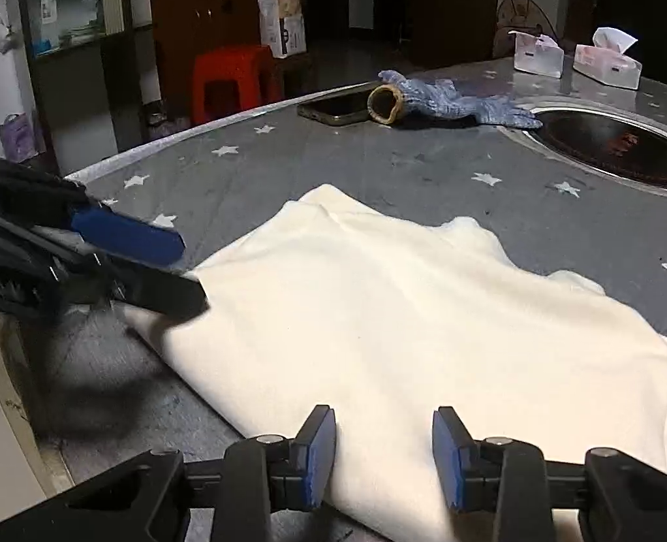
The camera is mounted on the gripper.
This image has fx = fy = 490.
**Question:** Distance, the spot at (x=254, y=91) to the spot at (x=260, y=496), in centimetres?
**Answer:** 207.7 centimetres.

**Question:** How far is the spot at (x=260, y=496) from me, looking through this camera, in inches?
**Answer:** 2.8 inches.

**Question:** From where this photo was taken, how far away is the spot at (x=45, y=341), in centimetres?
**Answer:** 23.5 centimetres.

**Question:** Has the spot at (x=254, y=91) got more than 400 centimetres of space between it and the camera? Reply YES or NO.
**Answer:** NO.

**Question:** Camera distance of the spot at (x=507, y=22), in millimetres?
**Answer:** 3672 millimetres.

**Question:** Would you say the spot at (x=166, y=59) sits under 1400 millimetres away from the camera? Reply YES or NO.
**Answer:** NO.

